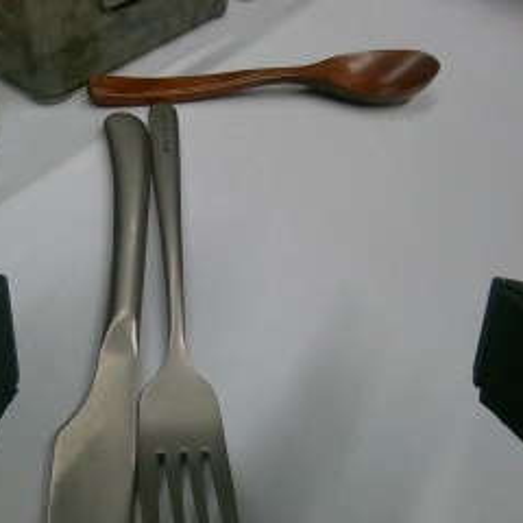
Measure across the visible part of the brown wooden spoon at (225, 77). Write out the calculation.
True span ≈ 17.4 cm
Endpoints: (92, 79), (434, 76)
Span in pixels = √((434 - 92)² + (79 - 76)²) = 342 px
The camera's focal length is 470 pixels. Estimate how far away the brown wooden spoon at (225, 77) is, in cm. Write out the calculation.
Distance = focal length × true span / span in pixels = 470 × 17.4 / 342 = 23.9 cm
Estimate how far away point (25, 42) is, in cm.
19.4
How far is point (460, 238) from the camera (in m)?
0.195
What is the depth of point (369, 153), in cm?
22.4
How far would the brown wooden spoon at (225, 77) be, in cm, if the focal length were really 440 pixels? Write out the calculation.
Distance = focal length × true span / span in pixels = 440 × 17.4 / 342 = 22.4 cm
